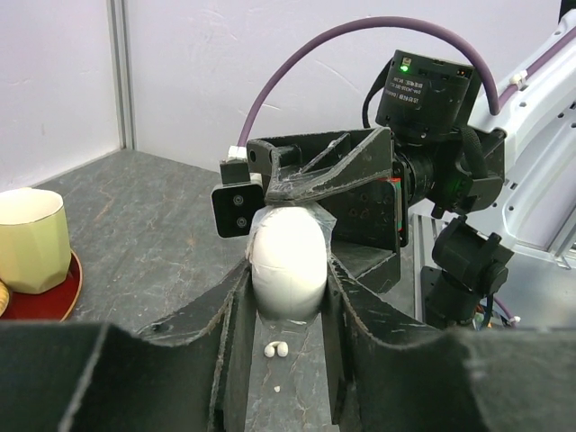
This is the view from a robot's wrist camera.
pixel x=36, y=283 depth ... 42cm.
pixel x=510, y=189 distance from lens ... 41cm.
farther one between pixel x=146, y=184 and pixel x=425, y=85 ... Pixel x=146, y=184.
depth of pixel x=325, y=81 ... 71cm.
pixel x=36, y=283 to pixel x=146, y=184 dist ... 34cm.
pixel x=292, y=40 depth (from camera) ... 69cm.
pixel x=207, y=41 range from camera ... 74cm.
